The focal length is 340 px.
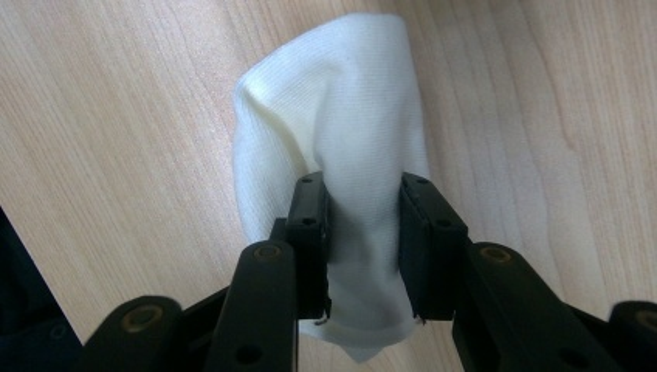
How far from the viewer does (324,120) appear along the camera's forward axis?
0.099m

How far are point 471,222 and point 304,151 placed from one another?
0.089 meters

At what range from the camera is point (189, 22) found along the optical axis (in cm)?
13.9

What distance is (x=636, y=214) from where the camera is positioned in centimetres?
15.2

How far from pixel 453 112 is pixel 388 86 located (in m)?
0.063

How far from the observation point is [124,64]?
143 mm

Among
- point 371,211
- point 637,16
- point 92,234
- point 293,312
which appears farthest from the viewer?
point 92,234

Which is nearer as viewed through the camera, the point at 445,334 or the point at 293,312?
the point at 293,312

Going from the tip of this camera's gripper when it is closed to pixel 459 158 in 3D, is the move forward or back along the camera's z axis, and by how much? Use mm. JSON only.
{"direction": "forward", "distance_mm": 36}

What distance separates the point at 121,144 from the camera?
15.1 cm

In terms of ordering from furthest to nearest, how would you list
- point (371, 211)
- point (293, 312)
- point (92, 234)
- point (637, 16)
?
point (92, 234) > point (637, 16) > point (371, 211) > point (293, 312)

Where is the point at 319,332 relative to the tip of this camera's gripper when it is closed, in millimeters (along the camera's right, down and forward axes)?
(-11, 41, 0)

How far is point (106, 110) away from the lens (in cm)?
14.8

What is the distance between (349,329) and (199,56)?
0.405ft

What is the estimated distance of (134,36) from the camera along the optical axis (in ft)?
0.461

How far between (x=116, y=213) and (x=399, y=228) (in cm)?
13.4

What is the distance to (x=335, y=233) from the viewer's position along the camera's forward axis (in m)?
0.101

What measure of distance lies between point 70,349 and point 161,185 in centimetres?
19.5

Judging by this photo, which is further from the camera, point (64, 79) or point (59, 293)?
point (59, 293)

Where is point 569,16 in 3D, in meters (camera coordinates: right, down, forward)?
(0.098, -0.069, 0.135)

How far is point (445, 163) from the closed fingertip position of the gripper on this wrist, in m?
0.060

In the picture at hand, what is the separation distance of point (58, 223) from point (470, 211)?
195 millimetres

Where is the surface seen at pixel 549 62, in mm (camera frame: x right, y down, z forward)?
(92, -52, 139)

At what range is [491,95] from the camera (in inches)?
5.59

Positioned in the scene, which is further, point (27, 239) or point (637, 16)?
point (27, 239)

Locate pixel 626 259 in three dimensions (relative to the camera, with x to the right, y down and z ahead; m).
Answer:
(0.141, 0.034, 0.157)

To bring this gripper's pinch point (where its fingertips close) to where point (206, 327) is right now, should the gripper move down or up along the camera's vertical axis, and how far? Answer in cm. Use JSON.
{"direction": "down", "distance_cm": 2.1}
